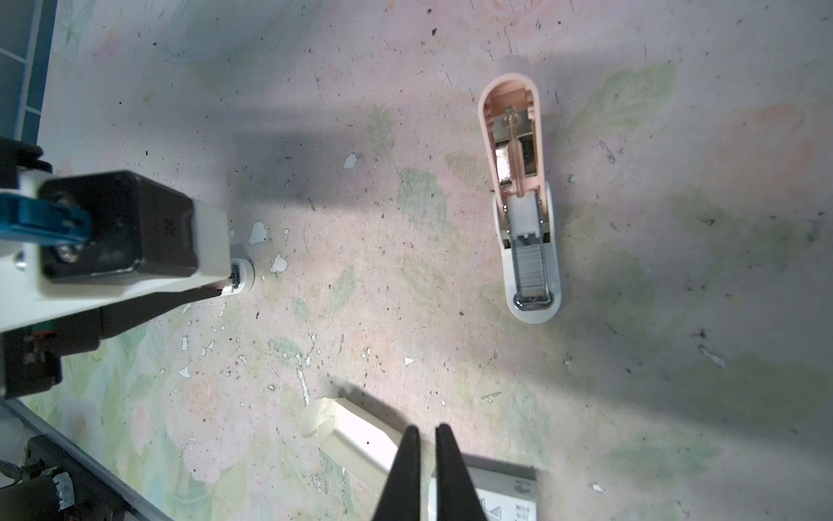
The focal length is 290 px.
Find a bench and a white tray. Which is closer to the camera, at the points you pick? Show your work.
Bench: pixel (360, 135), depth: about 20.9 cm
White tray: pixel (356, 433), depth: about 18.7 cm
Depths: 18.7 < 20.9
Closer to the camera: white tray
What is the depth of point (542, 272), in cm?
14.4
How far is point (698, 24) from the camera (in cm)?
14.0
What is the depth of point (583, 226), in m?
0.153
